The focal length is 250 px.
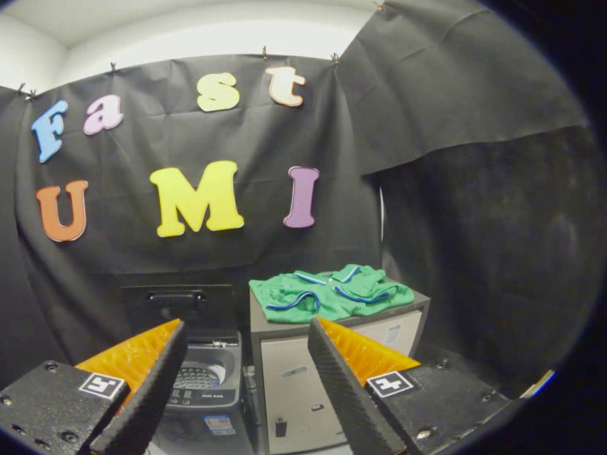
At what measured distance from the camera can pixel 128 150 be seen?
30.86 inches

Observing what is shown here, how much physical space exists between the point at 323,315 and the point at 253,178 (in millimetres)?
702

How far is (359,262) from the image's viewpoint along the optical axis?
1.099 m

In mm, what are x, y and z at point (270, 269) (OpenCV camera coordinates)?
(-137, 207, 1039)

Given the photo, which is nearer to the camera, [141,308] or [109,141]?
[141,308]

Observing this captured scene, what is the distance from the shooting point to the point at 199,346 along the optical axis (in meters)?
0.639

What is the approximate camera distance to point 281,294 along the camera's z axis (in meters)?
0.560

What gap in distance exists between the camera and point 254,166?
95.1 cm

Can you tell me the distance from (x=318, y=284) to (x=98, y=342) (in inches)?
48.03

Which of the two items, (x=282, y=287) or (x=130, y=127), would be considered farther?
(x=130, y=127)

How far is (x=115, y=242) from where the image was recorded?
32.37 inches

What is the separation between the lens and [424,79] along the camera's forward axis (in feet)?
1.757

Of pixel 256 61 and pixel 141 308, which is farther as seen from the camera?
pixel 256 61

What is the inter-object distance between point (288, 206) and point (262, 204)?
0.109m

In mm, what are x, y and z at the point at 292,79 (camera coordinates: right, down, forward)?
(-6, -782, 949)

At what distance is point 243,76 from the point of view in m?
0.878

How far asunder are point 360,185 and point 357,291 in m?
0.670

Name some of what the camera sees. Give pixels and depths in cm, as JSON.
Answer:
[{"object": "small black-and-white square marker", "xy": [102, 385], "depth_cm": 4.5}, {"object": "light grey box-shaped cabinet", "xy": [300, 399], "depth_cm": 46.3}]
